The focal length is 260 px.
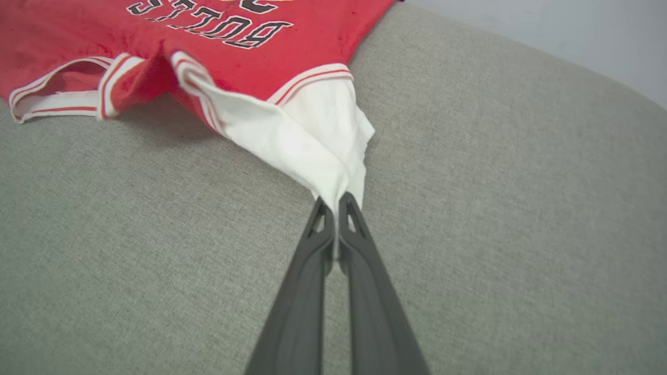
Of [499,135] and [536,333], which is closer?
[536,333]

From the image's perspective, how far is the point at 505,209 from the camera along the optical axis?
18.4 centimetres

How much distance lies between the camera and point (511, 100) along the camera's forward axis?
0.777ft

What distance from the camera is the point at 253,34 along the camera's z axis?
24.1 centimetres

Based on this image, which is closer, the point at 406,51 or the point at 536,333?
the point at 536,333

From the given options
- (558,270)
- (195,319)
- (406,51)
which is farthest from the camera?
(406,51)

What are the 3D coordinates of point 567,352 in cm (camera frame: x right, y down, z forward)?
(14.4, 10.4, 14.6)

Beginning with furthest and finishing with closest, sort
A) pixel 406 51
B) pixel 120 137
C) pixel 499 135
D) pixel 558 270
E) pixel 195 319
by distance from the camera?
1. pixel 406 51
2. pixel 499 135
3. pixel 120 137
4. pixel 558 270
5. pixel 195 319

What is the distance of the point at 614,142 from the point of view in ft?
0.752

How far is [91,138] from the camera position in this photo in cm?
18.8

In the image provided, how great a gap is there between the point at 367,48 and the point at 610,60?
0.454 m

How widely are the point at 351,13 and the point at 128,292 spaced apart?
0.312m

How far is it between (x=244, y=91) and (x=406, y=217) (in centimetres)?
15.5

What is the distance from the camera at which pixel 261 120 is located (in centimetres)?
15.7

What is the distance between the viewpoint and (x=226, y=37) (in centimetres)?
23.6

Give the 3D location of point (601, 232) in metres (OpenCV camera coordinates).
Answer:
(0.205, 0.036, 0.183)

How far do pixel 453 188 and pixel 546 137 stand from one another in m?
0.115

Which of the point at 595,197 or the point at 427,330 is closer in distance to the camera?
the point at 427,330

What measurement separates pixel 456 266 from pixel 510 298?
0.039 metres

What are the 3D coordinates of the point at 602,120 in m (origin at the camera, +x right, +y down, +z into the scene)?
(0.272, -0.064, 0.242)

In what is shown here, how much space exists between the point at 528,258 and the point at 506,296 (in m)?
0.033

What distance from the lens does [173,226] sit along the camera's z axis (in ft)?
0.542

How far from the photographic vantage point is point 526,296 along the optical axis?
0.524 ft
